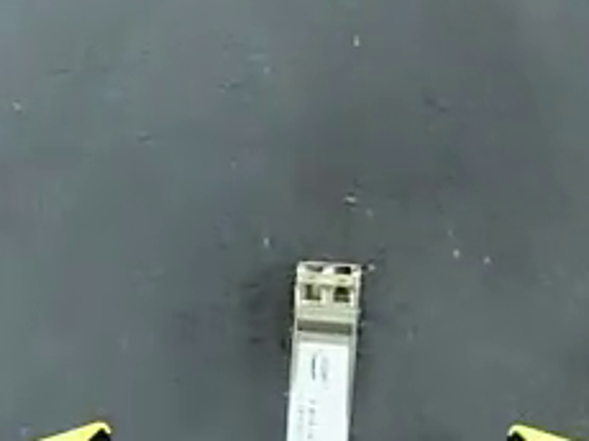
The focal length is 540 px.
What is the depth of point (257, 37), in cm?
13.1
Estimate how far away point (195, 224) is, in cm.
13.0
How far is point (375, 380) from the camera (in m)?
0.123
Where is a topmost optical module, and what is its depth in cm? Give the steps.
Pixel: (318, 380)
Edges: (290, 381), (351, 385)
Size in pixels = √((351 − 290)² + (385 − 381)²) = 61 px
Physical size ≈ 1.4 cm
Distance from the camera = focal length × physical size ÷ size in pixels = 540 × 1.4 ÷ 61 = 12.4 cm
